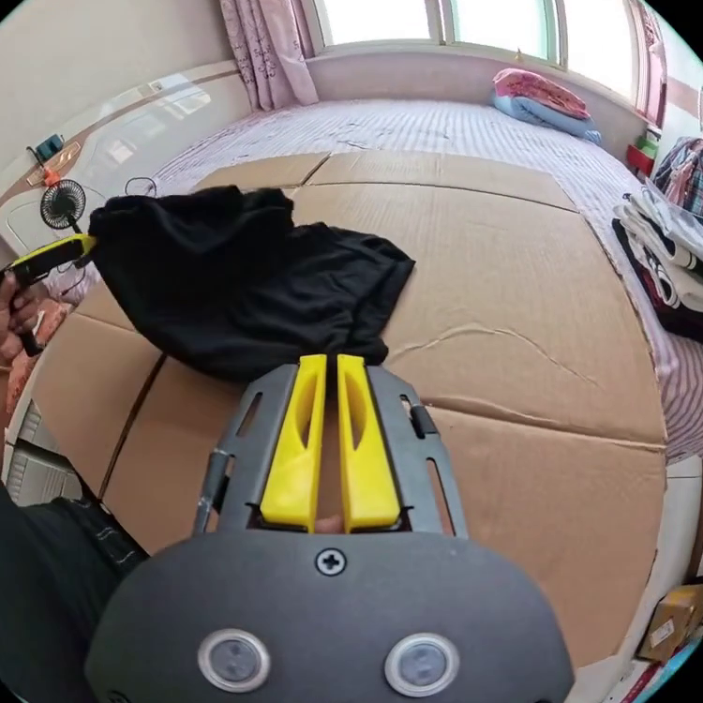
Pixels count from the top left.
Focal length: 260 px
### How far does the camera sit from point 513,407? In metres, please.
~0.218 meters

### Compute the norm of the vector from point 119,321 to point 530,418. In metres, please.
~0.617 meters

### Tell me whether point 208,383 is closer to the camera than point 220,136. (yes/no)
Yes

### From this vantage point, how far off is point 119,321? In metres, please.
~0.362 meters

